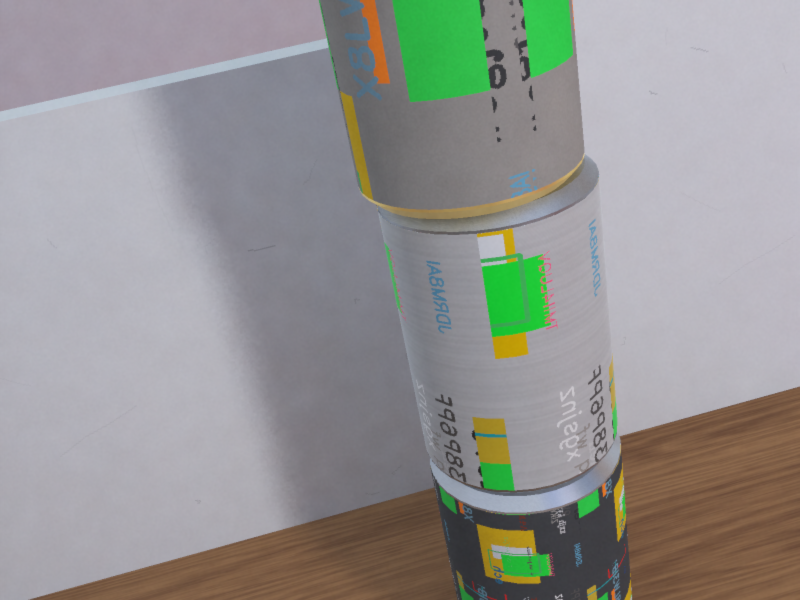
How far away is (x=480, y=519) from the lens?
0.323 m

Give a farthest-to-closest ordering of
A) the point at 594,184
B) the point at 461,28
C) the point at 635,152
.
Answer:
the point at 635,152 > the point at 594,184 > the point at 461,28

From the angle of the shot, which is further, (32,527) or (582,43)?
(32,527)

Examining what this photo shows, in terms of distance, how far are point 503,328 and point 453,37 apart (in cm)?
9.2

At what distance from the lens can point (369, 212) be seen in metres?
0.415

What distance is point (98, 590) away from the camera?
470 millimetres

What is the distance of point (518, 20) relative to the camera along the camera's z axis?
0.237 meters

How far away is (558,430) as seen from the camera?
11.84 inches

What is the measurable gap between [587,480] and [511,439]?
0.127 feet

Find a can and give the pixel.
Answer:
[510,337]

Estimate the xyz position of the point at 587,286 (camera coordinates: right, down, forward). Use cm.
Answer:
(6.0, -0.4, 28.6)

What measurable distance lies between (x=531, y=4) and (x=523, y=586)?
0.687ft

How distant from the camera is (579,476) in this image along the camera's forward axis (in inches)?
12.56

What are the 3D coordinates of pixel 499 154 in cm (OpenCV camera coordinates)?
(2.8, -4.1, 25.1)

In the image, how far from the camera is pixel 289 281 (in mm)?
422

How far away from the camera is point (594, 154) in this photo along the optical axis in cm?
42.5

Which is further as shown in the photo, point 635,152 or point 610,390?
point 635,152

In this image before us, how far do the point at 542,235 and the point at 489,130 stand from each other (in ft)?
0.127
